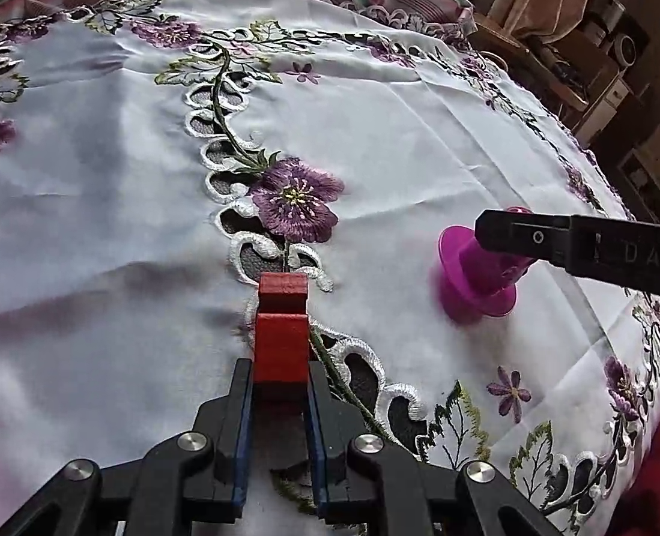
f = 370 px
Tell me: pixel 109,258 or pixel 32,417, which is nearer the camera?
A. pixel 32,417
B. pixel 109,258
A
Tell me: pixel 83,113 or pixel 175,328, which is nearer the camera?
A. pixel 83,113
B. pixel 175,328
B
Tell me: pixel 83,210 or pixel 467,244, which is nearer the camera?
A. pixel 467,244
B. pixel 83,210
B
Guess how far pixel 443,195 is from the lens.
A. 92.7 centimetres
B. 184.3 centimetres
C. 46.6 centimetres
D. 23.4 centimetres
D
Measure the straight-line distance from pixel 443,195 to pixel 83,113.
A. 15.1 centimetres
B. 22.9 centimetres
B
